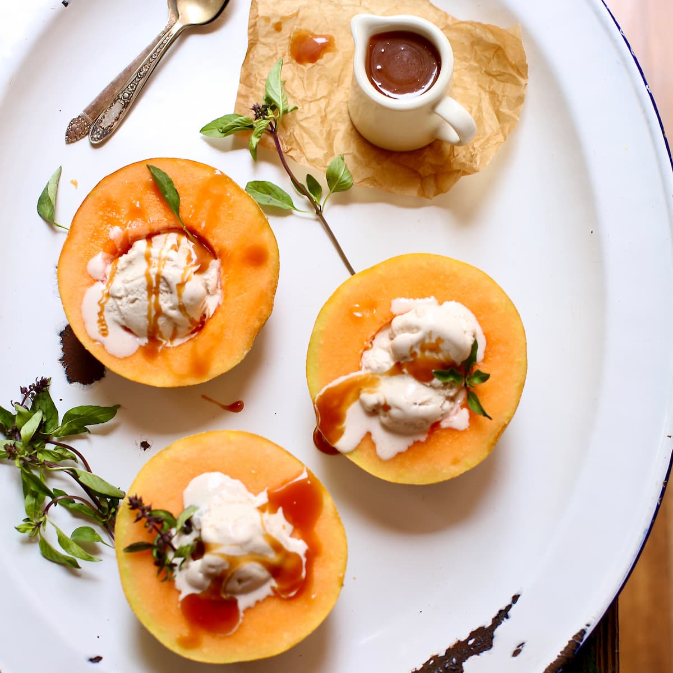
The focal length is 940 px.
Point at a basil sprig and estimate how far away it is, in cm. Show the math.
Position in the image: (271, 127)
Endpoints: (251, 109), (354, 272)
Size in pixels = sqrt((354 - 251)^2 + (272 - 109)^2) = 193 px
Actual size: about 11.5 cm
Depth = focal length * actual size / size in pixels = 940 * 11.5 / 193 = 56.0 cm
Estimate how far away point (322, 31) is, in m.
0.575
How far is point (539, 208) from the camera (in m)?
0.575
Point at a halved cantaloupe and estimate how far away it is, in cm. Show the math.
Position in the image: (374, 313)
Endpoints: (373, 267), (482, 459)
Size in pixels = sqrt((482 - 373)^2 + (459 - 267)^2) = 221 px
Actual size: about 12.1 cm
Depth = focal length * actual size / size in pixels = 940 * 12.1 / 221 = 51.5 cm
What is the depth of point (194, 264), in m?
0.518
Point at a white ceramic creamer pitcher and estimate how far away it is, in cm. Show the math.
Position in the image: (407, 107)
Endpoints: (365, 14), (431, 141)
Size in pixels = sqrt((431 - 365)^2 + (141 - 14)^2) = 143 px
Actual size: about 8.1 cm
Depth = focal length * actual size / size in pixels = 940 * 8.1 / 143 = 53.2 cm
